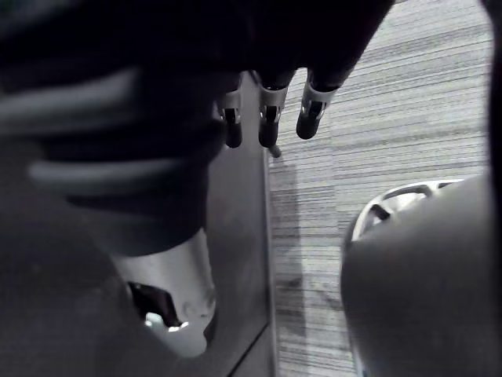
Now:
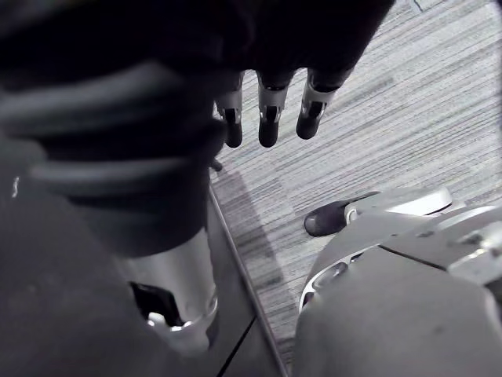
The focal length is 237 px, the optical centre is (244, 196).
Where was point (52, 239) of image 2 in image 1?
hidden
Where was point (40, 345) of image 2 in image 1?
[86, 330]
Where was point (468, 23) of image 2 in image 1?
out of view
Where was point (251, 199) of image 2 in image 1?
[298, 197]
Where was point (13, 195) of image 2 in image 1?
hidden
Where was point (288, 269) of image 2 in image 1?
[309, 278]
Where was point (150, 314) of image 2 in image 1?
on the gripper
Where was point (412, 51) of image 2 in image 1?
out of view
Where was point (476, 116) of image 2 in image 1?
out of view
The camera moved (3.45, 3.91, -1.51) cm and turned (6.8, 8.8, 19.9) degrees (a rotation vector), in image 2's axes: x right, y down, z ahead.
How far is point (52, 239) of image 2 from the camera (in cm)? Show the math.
Same point in image 1: hidden, so can't triangulate
Estimated depth ≈ 15.6 cm
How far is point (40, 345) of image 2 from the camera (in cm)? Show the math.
Same point in image 1: (86, 330)
Lens distortion: small
Corrected for the turn = (86, 330) rotated by (-6.8, -8.8, -19.9) degrees = (84, 454)
Parallax in y = 454 − 345 = 109 px
Pixels from centre = 454 − 196 = 258 px
Depth = (focal length × move down − pixels from centre × move ahead) / parallax = (237 × 3.91 − 258 × (-1.51)) / 109 = (926.67 − (-389.58)) / 109 = 1316.25 / 109 = 12.1 cm
